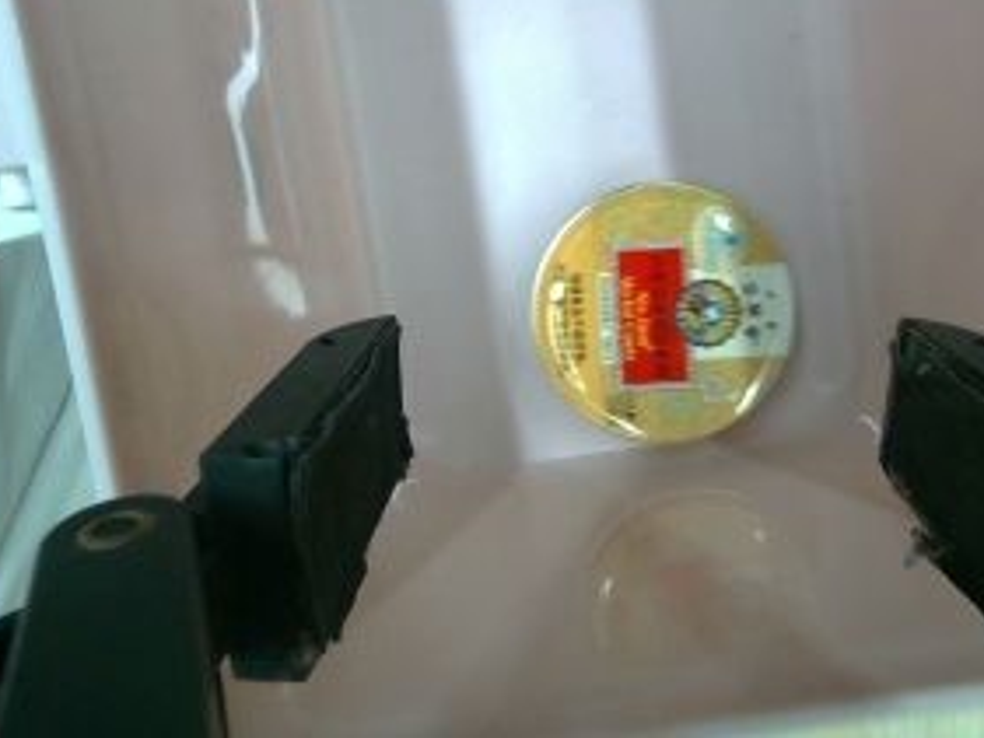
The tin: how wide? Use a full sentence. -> The breadth of the tin is about 6.9 cm.
